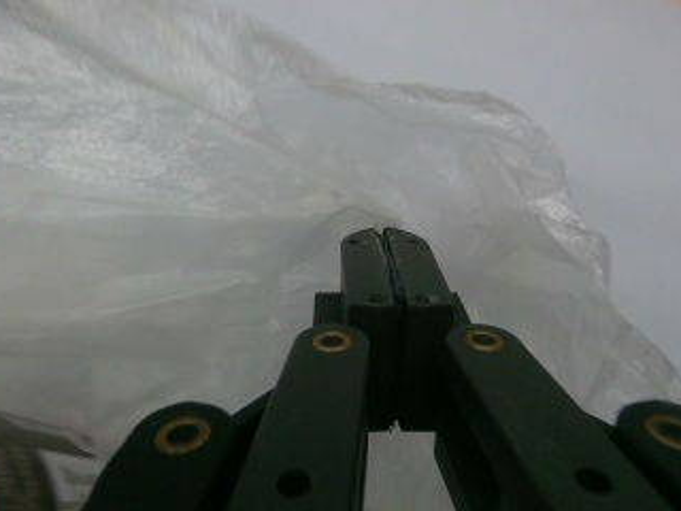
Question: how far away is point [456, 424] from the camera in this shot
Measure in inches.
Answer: Roughly 2.9 in

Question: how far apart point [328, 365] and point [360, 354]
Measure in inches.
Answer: Roughly 0.2 in

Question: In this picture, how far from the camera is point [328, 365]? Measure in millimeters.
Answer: Roughly 67 mm

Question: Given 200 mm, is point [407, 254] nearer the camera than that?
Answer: Yes

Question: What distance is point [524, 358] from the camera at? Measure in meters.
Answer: Roughly 0.069 m

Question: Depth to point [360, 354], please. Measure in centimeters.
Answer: Roughly 6.9 cm

